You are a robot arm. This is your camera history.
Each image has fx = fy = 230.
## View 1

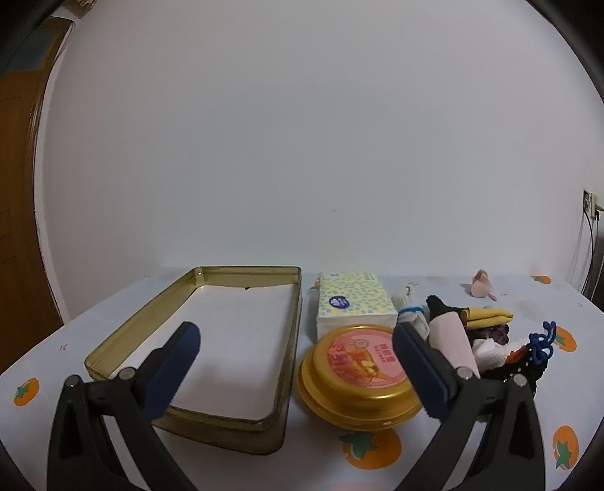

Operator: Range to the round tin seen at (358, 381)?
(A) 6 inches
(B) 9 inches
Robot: A
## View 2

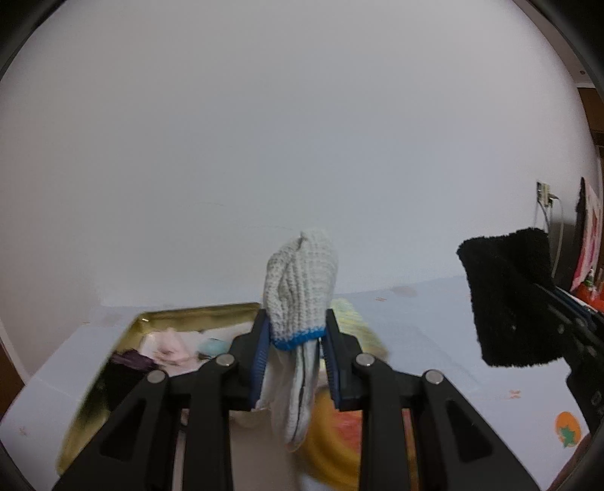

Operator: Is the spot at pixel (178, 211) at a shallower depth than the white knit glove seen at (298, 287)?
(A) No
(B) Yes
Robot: A
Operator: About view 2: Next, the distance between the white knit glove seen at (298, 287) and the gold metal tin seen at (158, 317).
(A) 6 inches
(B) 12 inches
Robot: B
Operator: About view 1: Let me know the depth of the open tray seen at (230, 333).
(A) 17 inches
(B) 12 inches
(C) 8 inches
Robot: B
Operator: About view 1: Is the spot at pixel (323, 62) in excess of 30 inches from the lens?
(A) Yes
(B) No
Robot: B
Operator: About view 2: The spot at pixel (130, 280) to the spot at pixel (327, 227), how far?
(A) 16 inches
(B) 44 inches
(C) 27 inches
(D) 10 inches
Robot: A
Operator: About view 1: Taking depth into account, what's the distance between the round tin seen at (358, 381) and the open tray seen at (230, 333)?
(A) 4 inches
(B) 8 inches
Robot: B
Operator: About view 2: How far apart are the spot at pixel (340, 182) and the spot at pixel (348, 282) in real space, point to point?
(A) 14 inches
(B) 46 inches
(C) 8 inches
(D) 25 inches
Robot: C
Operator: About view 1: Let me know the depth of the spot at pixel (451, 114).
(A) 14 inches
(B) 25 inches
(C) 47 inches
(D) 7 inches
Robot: A
